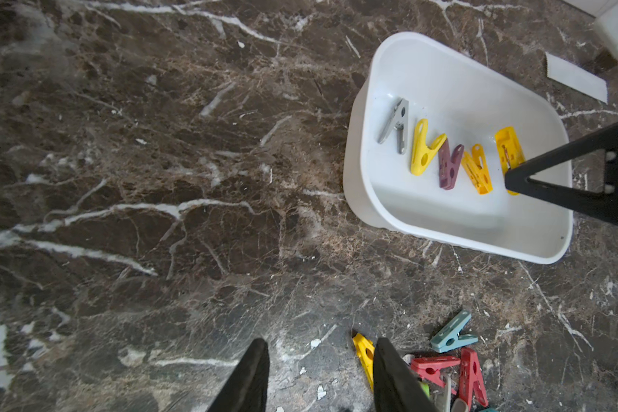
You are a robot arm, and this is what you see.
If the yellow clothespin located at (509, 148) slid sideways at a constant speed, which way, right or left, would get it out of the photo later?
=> left
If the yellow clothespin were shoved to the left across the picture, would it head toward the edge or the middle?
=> the middle
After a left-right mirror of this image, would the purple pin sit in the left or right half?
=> left
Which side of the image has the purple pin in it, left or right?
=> right
